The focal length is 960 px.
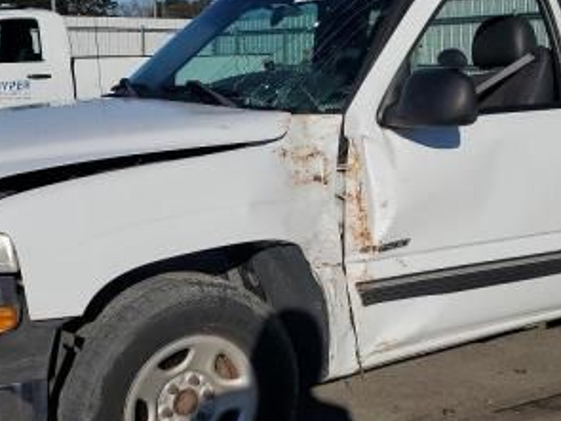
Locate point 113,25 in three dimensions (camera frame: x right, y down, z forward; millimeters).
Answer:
(-4786, -5287, 27755)

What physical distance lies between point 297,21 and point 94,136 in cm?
114

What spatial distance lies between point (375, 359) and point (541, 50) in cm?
160

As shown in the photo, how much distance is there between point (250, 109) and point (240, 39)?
689mm

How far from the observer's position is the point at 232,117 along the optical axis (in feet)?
11.3

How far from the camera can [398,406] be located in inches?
174

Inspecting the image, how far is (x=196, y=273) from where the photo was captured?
338 cm

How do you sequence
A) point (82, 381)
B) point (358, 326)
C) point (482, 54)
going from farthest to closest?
point (482, 54) → point (358, 326) → point (82, 381)

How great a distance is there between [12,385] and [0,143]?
0.85m

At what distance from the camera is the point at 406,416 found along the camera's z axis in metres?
4.30

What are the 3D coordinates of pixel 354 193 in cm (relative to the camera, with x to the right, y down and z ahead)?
(27, -6, 346)

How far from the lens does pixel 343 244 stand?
11.4 feet

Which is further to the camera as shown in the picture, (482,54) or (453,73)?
(482,54)

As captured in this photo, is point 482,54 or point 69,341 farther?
point 482,54

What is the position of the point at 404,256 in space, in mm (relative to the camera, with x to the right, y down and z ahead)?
(467, 172, 3586)

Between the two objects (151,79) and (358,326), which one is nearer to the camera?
(358,326)

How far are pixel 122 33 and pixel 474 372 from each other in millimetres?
24087

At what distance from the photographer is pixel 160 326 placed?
121 inches

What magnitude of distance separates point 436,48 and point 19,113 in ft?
7.20

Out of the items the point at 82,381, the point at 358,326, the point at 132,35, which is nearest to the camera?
the point at 82,381

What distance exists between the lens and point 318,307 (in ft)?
11.3

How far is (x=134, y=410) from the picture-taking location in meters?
3.18

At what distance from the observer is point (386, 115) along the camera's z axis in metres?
3.46
